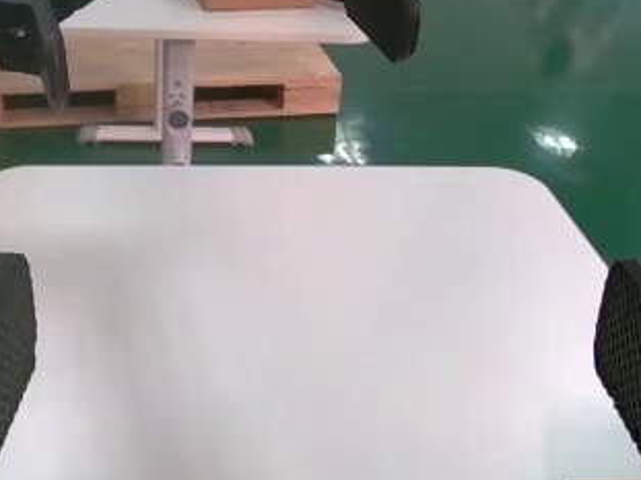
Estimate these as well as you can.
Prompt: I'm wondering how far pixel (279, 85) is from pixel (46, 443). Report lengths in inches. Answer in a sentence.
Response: The segment joining pixel (46, 443) and pixel (279, 85) has a length of 83.3 inches.

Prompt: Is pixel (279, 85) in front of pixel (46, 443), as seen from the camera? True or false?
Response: false

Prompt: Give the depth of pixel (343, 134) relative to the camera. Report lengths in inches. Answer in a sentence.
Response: Pixel (343, 134) sits 102.8 inches from the camera.

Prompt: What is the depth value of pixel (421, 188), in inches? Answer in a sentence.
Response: Pixel (421, 188) has a depth from the camera of 34.3 inches.

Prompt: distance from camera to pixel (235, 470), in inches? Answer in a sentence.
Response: The z-distance from the camera to pixel (235, 470) is 22.9 inches.

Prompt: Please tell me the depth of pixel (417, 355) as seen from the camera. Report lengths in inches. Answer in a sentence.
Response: Measured from the camera, pixel (417, 355) is 26.7 inches away.

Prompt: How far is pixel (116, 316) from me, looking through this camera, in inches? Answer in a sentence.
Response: Pixel (116, 316) sits 27.9 inches from the camera.

